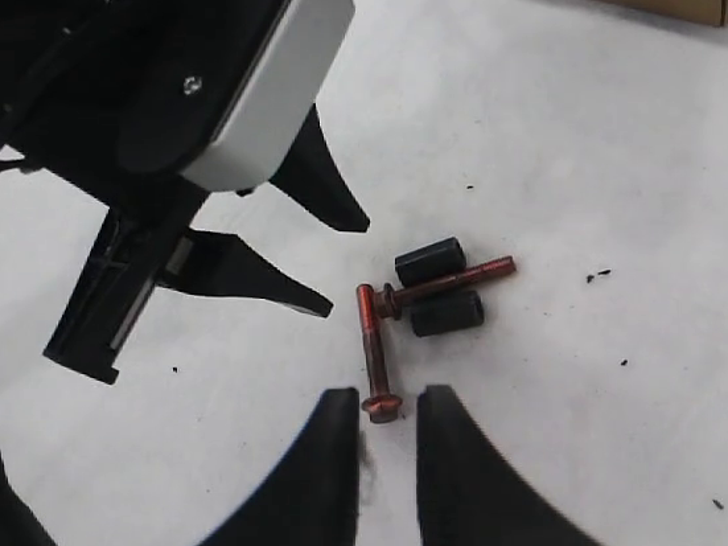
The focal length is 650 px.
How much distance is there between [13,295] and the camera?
46.1cm

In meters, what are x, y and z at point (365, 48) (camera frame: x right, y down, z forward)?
(0.001, -0.135, 0.385)

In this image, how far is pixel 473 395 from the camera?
0.992 feet

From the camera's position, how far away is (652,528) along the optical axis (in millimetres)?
257

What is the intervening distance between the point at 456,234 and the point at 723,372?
133 mm

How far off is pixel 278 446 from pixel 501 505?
270 millimetres

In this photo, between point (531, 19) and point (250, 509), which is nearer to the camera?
point (250, 509)

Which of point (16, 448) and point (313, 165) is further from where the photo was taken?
point (16, 448)

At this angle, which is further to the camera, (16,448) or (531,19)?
(16,448)

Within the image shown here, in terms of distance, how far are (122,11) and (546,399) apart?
0.223m

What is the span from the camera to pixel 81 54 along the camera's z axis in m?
0.173

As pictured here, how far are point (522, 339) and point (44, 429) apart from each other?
298 mm

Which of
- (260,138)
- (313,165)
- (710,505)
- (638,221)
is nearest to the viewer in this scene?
(260,138)

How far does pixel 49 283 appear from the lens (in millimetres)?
448

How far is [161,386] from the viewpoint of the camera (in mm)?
381

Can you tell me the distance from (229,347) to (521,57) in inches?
8.81

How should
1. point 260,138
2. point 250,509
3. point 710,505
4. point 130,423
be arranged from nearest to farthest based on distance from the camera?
point 250,509 < point 260,138 < point 710,505 < point 130,423

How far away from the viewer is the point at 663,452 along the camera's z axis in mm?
262

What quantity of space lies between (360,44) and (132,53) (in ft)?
0.771

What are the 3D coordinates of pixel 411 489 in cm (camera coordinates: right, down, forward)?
(2.2, 9.9, 30.2)

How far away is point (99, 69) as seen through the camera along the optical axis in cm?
17.6

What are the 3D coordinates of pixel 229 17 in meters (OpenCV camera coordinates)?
(-0.033, -0.063, 0.159)

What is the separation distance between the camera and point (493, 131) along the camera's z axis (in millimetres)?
330
